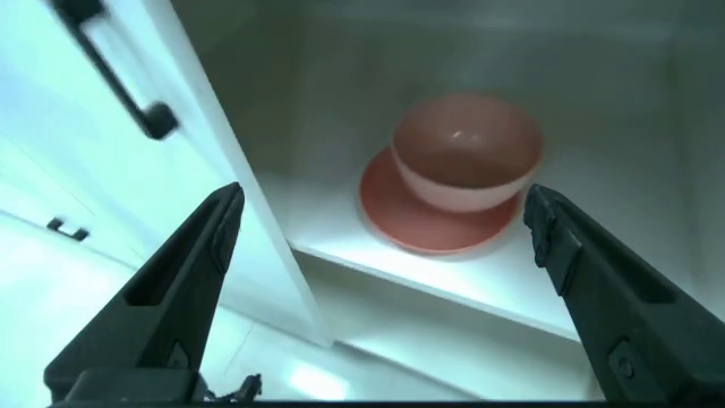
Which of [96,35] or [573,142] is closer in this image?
[96,35]

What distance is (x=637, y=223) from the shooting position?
0.328 metres

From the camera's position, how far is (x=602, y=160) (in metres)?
0.373

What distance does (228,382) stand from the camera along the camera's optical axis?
27.42 inches

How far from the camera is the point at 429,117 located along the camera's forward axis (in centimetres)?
37.6

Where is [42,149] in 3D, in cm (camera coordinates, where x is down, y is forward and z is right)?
(-6.2, 38.9, -33.8)

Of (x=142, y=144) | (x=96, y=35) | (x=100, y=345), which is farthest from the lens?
(x=142, y=144)

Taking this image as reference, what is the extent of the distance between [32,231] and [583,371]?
132.1 cm

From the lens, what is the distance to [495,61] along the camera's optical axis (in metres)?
0.492

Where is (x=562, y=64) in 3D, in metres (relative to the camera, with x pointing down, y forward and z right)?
(-0.183, 0.470, 0.254)

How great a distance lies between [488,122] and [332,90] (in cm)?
22.7

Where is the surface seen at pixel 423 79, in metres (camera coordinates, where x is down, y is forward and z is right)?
(-0.168, 0.490, 0.080)

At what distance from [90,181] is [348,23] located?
429 mm

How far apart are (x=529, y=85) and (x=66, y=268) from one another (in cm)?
109.9

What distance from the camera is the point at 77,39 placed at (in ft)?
0.624

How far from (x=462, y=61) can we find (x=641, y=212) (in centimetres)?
28.7

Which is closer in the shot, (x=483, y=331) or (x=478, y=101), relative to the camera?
(x=478, y=101)

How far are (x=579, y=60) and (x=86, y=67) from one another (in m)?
0.517

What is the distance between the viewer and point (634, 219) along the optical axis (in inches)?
13.05

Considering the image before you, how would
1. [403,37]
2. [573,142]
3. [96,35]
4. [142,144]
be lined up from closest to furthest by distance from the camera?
[96,35] < [142,144] < [573,142] < [403,37]

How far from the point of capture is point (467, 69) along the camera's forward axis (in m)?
0.492

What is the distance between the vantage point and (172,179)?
31.4 centimetres

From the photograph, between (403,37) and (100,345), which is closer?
(100,345)
